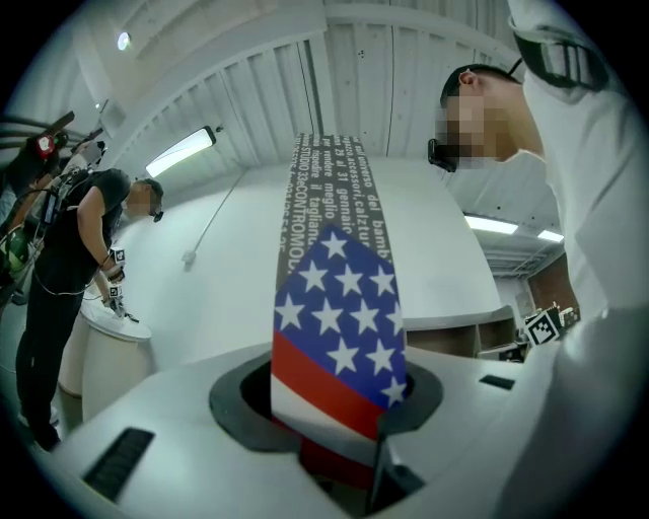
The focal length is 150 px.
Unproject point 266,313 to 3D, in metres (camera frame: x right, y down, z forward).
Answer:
(-0.281, 0.264, 0.692)

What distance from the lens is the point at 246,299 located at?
29.27 inches

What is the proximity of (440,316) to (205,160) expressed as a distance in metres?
2.768

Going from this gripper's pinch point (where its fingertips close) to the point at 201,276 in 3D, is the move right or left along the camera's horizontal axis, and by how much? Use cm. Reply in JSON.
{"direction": "left", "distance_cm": 84.2}

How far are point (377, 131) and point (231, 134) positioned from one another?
1.556 metres

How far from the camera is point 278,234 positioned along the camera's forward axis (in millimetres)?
955

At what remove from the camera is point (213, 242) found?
3.356 ft

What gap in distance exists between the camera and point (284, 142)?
1.367 meters

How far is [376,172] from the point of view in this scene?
1202mm

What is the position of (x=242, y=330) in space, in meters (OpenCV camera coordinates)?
(-0.398, 0.351, 0.658)

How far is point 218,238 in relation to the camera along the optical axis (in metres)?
1.037

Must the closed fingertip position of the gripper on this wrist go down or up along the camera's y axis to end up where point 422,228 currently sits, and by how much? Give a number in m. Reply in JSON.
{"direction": "up", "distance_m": 0.241}

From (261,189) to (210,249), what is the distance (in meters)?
0.724

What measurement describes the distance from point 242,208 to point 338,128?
1.171 metres

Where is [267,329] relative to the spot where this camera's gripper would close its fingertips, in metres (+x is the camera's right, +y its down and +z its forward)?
(-0.273, 0.275, 0.540)

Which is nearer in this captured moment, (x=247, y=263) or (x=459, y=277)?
(x=459, y=277)

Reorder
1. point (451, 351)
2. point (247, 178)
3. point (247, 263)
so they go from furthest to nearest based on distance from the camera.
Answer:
point (247, 178), point (247, 263), point (451, 351)

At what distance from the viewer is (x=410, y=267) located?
2.346 ft

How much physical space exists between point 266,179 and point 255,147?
502 mm

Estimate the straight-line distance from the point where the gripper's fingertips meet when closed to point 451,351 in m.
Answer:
0.718

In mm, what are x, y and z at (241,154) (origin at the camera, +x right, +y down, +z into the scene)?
(-981, -1251, 1484)

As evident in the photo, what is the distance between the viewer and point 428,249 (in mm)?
749

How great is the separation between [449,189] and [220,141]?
2837 millimetres

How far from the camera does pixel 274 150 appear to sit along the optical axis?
1450 mm

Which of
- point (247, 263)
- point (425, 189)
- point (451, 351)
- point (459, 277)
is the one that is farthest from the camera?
point (425, 189)

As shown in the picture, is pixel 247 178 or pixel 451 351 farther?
pixel 247 178

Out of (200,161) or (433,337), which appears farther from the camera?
(200,161)
